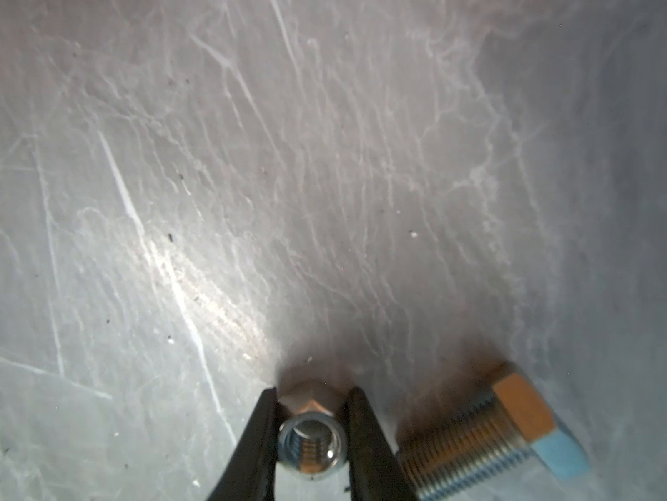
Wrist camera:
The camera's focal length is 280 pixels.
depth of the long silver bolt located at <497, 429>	8.3 centimeters
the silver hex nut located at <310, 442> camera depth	9.2 centimeters
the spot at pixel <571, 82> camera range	7.9 centimeters
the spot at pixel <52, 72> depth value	8.0 centimeters
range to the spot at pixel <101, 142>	8.4 centimeters
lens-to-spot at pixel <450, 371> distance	9.7 centimeters
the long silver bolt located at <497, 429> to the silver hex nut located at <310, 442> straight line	5.5 centimeters
